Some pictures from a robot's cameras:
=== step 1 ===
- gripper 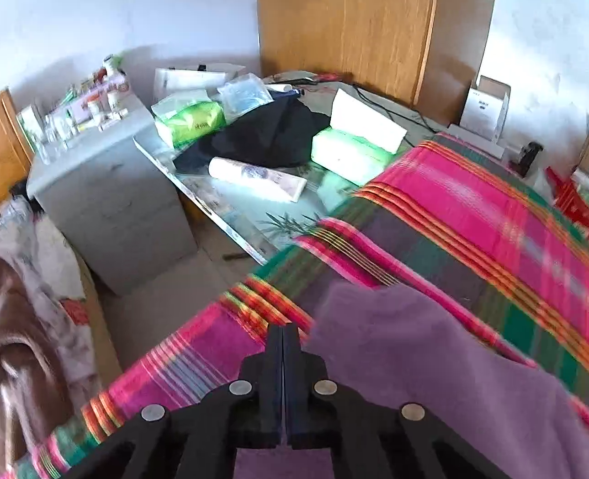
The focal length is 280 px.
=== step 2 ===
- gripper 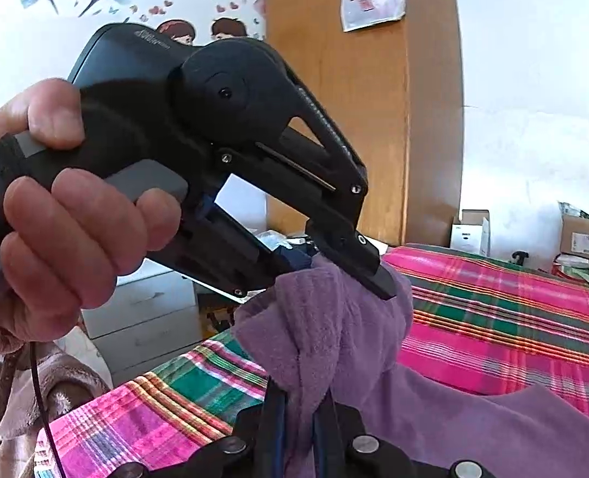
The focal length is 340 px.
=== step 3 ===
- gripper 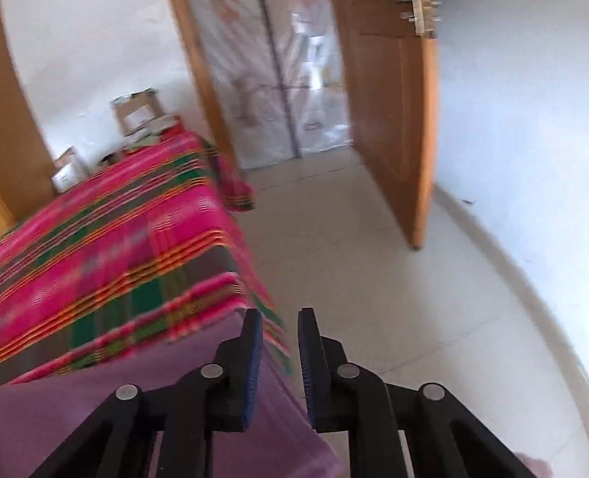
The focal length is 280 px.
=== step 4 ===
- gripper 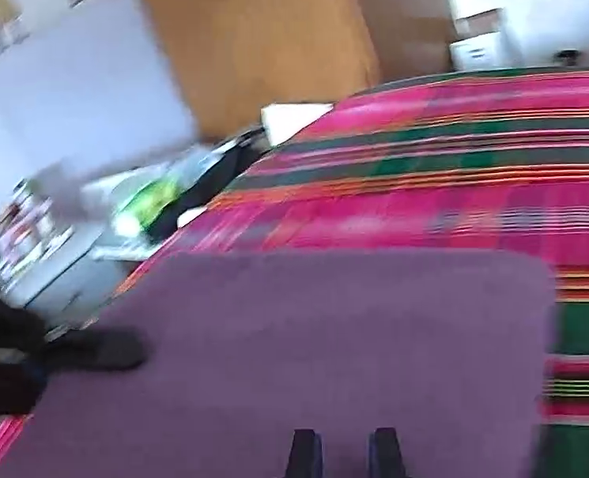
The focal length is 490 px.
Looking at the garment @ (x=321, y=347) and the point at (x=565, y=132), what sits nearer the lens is the garment @ (x=321, y=347).
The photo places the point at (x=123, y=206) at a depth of 93.4 cm.
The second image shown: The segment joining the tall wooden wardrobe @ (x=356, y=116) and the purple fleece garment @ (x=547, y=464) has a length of 126.3 cm.
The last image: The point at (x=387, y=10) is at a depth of 119.1 cm.
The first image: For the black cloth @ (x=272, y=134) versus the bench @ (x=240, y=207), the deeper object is the black cloth.
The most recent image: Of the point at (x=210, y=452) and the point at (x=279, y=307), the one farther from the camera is the point at (x=279, y=307).
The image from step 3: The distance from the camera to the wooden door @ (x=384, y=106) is 105.2 cm.
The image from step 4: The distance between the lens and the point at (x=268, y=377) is 17.4 cm.
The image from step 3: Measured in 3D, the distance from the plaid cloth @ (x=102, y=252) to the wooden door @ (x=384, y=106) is 114.8 cm.
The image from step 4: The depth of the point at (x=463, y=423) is 12.9 cm.
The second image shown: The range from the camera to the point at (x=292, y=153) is 13.4 cm.
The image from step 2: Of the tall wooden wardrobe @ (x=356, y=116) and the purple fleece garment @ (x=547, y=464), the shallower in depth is the purple fleece garment.
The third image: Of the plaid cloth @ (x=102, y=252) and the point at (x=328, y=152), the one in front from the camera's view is the plaid cloth @ (x=102, y=252).
